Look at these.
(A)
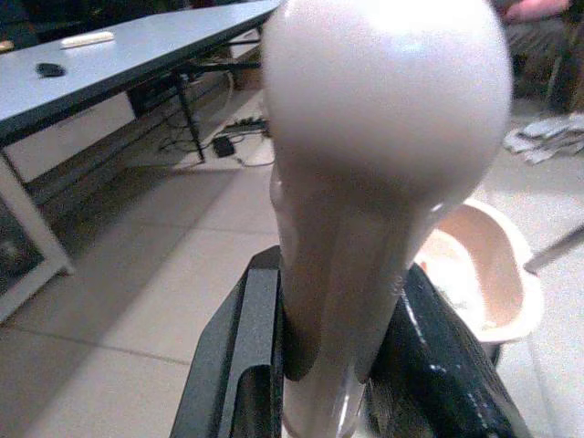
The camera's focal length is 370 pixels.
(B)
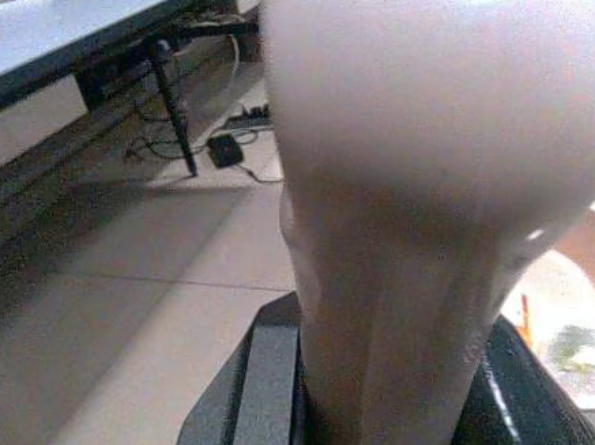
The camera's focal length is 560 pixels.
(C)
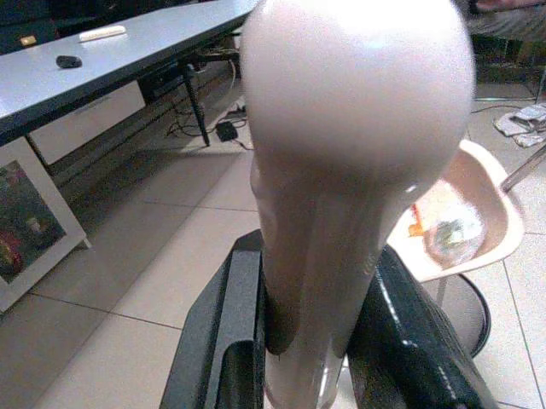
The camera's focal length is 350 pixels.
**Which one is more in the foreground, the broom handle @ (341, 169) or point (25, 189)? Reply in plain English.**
Comparing how far the broom handle @ (341, 169) and point (25, 189) are from the camera, the nearer is the broom handle @ (341, 169).

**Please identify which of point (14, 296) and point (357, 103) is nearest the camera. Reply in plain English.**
Of the two, point (14, 296) and point (357, 103), the one nearest the camera is point (357, 103).

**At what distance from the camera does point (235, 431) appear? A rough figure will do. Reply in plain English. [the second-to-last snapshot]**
From the lens, point (235, 431) is about 0.06 meters away.

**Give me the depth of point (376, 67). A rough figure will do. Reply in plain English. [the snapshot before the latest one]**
From where the picture was taken, point (376, 67) is about 0.05 meters away.

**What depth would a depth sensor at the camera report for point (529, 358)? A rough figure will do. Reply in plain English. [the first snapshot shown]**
The range from the camera to point (529, 358) is 0.80 meters.

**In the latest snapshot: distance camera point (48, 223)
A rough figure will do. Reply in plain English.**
The camera is separated from point (48, 223) by 1.16 meters.

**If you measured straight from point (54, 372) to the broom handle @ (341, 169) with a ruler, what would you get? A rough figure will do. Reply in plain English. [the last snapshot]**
The distance of point (54, 372) from the broom handle @ (341, 169) is about 1.09 meters.

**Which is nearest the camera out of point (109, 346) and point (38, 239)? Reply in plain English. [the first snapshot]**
Between point (109, 346) and point (38, 239), the lens is nearest to point (109, 346).

